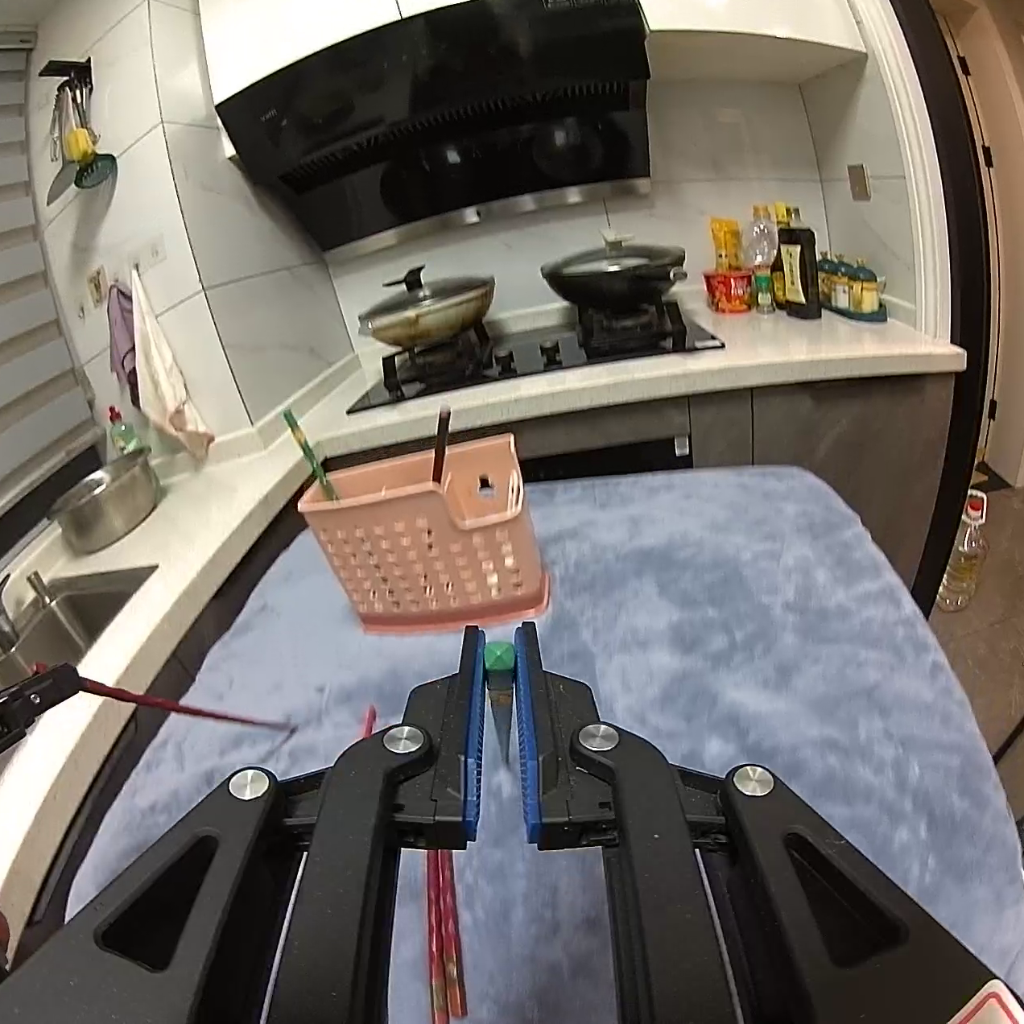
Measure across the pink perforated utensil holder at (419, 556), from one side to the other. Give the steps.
Physical span ≈ 15.9 cm
Opposite edges: (403, 457), (443, 629)
Span in pixels = √((443 − 403)² + (629 − 457)²) = 177 px
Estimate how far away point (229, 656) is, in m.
0.481
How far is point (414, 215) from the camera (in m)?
1.093
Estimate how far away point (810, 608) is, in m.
0.336
